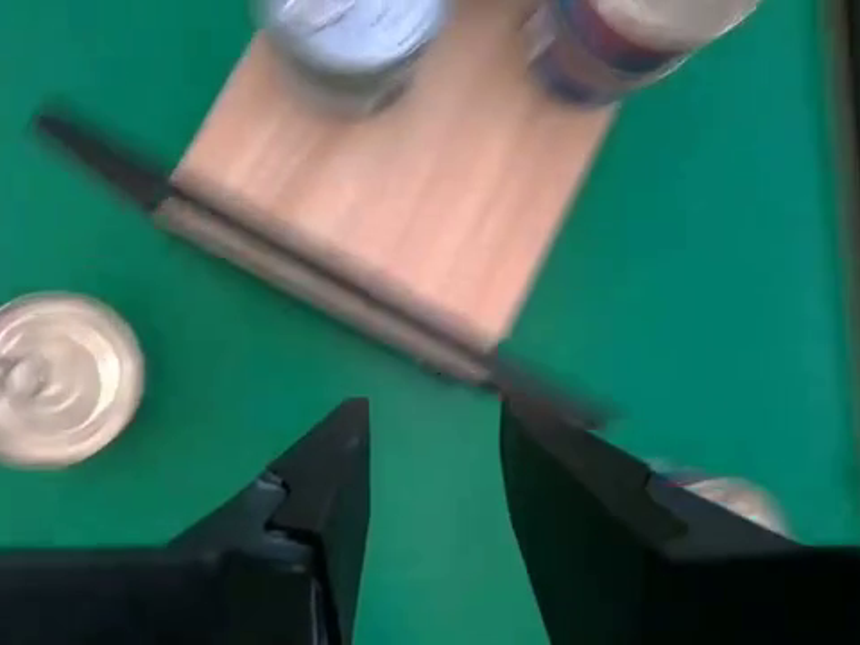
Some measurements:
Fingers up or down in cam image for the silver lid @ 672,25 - up
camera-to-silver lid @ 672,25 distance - 0.259 metres
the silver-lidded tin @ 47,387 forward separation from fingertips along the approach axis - 0.169 metres
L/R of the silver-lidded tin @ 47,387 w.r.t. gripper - left
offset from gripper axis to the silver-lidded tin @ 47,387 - left: 0.181 metres, down: 0.079 metres
